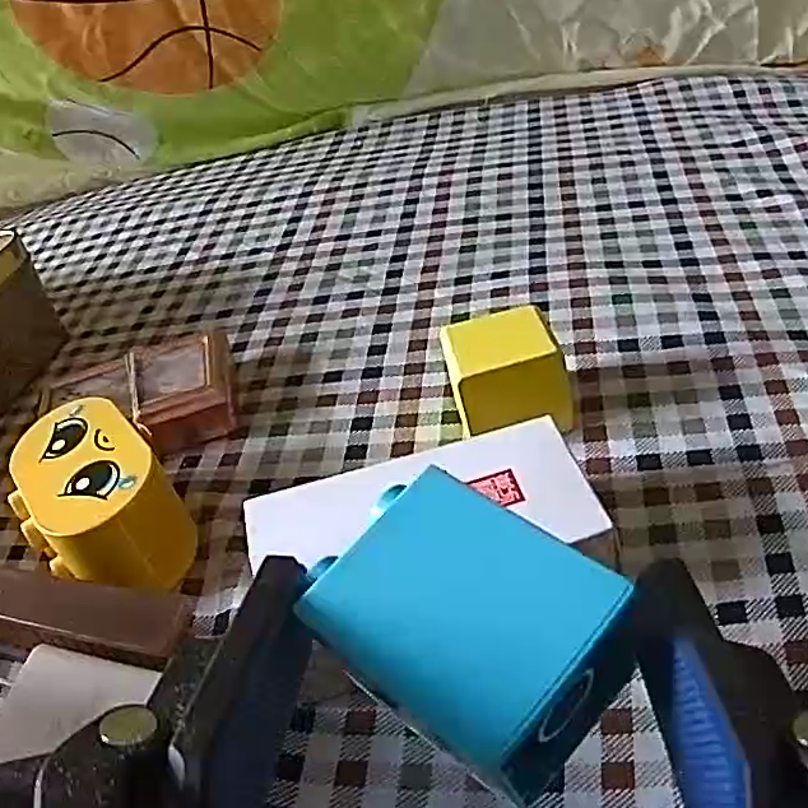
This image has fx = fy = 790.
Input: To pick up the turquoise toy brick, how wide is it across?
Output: around 4.2 cm
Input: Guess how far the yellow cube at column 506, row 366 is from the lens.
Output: around 20.0 cm
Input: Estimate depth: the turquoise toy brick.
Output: around 10.0 cm
